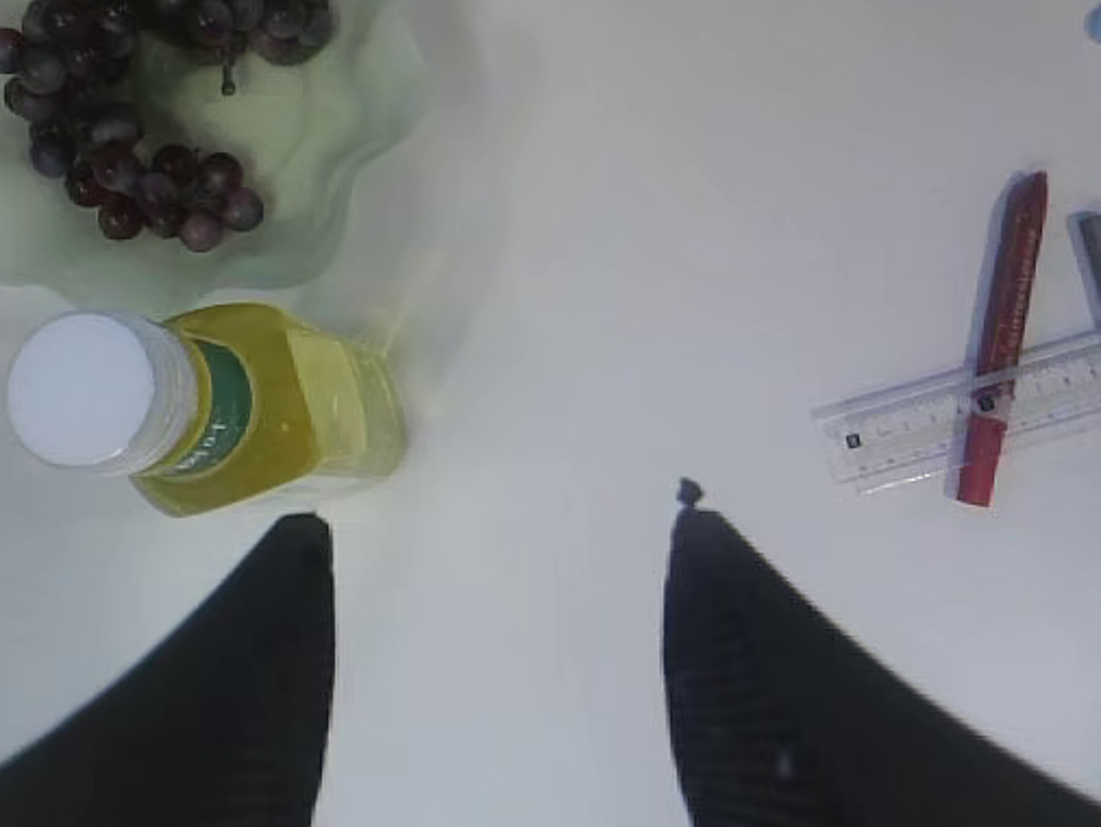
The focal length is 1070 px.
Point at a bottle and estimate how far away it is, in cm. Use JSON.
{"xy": [227, 403], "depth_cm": 29.4}
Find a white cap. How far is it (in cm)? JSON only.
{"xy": [101, 381], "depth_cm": 25.7}
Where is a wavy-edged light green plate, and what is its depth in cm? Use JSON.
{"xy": [314, 120], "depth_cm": 47.7}
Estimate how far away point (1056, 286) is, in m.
0.42
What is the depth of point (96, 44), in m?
0.44
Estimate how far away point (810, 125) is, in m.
0.45
